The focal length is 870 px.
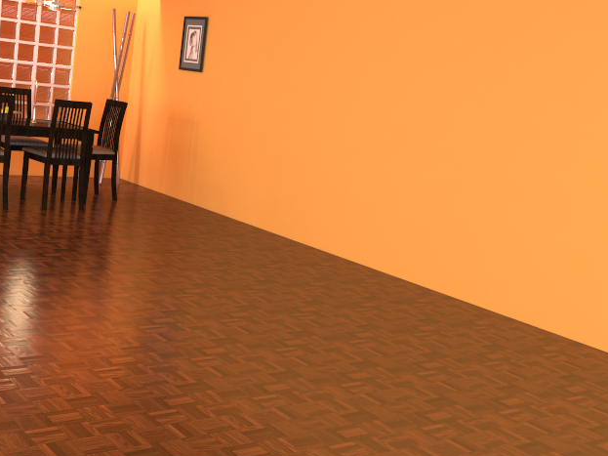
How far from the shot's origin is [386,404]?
322cm

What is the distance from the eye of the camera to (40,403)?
277cm

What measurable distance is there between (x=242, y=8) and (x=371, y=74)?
5.24 ft

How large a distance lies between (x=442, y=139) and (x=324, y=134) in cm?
106

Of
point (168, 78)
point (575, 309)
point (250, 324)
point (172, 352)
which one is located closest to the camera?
point (172, 352)

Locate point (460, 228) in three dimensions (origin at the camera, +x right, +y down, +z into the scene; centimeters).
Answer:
(90, 0, 507)

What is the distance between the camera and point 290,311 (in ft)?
14.1

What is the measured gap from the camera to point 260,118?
6.54 m

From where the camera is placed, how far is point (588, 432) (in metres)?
3.24

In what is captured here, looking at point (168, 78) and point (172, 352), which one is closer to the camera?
point (172, 352)

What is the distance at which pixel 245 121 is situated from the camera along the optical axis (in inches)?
263

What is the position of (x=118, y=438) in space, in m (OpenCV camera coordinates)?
(-0.56, 0.64, 2.60)

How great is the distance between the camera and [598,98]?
14.4 ft

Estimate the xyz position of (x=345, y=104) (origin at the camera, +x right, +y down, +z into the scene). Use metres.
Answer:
(0.28, -0.82, 5.81)

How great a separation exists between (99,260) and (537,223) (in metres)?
2.40

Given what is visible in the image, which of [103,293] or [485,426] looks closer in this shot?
[485,426]

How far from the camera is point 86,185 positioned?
6.55 m

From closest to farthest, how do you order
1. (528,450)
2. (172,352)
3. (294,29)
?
1. (528,450)
2. (172,352)
3. (294,29)

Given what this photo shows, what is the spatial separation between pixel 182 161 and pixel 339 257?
7.07 ft

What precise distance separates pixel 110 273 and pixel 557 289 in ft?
7.66

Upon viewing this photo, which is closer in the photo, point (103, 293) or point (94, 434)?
point (94, 434)

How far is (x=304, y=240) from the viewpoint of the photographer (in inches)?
242

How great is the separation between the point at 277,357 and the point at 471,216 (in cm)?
189
